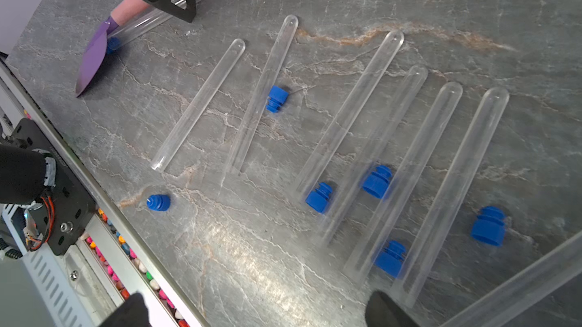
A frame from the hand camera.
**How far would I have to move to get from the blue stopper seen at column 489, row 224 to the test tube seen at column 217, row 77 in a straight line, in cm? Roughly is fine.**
My estimate is 24 centimetres.

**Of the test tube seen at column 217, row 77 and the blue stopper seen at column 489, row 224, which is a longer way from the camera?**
My answer is the test tube.

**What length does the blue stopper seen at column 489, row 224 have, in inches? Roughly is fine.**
Around 1 inch, longest side.

